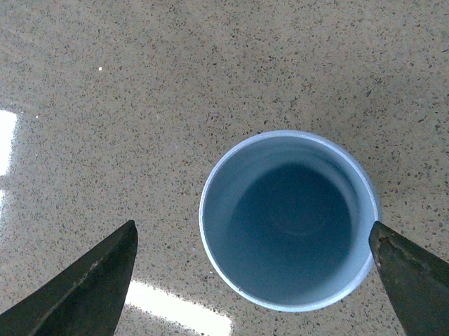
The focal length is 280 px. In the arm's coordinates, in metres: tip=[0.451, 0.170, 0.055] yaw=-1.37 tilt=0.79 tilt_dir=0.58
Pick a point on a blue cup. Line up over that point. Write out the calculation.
Blue cup: at (290, 204)
Spot straight below the gripper: (289, 230)
Offset right in the image ≈ 0.001 m
Offset up in the image ≈ 0.020 m
Image right, in the arm's axes = (cos(yaw), sin(yaw)) = (cos(-1.37), sin(-1.37)) = (0.199, -0.980)
Image up, in the arm's axes = (-sin(yaw), cos(yaw)) = (0.980, 0.199)
Move = offset right × image right + offset up × image up = 0.001 × (0.199, -0.980) + 0.020 × (0.980, 0.199) = (0.020, 0.003) m
Goal = tip + move = (0.451, 0.170) + (0.020, 0.003) = (0.471, 0.173) m
Distance to move = √(0.020² + 0.003²) = 0.02022 m
Lined up before the move (within 0.02 m)? 0.02022 ≥ 0.02, so no
